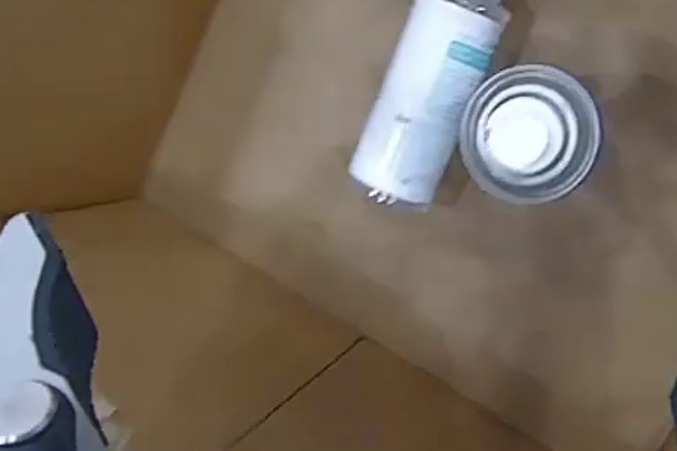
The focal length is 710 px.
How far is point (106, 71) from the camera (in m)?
0.30
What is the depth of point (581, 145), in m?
0.28
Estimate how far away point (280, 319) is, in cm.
32.2
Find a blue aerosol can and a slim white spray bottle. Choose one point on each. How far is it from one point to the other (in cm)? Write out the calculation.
Blue aerosol can: at (531, 129), depth ≈ 28.0 cm
Slim white spray bottle: at (440, 57), depth ≈ 29.2 cm
Offset in the image plane ≈ 4.7 cm
Depth offset = 29.2 - 28.0 = 1.2 cm
Straight-line distance = sqrt(offset in the image plane^2 + depth offset^2) = sqrt(4.7^2 + 1.2^2) = 4.9 cm
